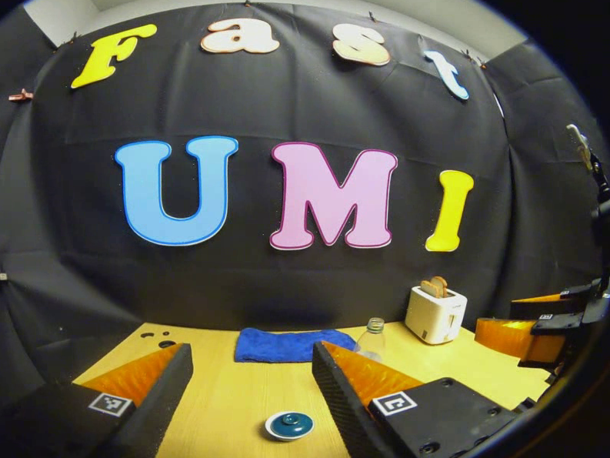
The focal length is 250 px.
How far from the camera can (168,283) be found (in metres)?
0.645

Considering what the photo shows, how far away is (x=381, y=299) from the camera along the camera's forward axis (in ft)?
2.579

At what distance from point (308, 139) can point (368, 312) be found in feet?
2.104

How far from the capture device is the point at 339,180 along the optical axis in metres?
0.669

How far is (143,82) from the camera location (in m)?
0.499

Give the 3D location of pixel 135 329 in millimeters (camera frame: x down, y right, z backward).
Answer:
(399, -559, -643)

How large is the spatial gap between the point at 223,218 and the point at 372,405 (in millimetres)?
614

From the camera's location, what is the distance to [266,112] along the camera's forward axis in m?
0.602

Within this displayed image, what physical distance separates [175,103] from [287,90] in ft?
1.036

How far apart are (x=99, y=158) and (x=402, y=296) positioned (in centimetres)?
109.0

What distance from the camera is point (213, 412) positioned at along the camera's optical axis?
0.337m

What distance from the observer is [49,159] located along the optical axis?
446 mm

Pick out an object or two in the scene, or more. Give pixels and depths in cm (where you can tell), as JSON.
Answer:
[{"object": "folded blue cloth", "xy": [291, 344], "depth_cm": 67.5}, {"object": "white toaster", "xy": [435, 313], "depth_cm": 62.7}, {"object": "clear water bottle", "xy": [372, 338]}, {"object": "lidded teacup", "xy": [289, 425]}, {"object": "wooden table", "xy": [222, 446]}]

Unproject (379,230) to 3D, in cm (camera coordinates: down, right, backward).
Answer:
(0.4, 22.4, -72.3)

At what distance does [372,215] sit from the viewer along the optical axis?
709 mm

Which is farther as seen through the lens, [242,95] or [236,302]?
[236,302]

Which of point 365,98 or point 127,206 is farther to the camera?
point 365,98
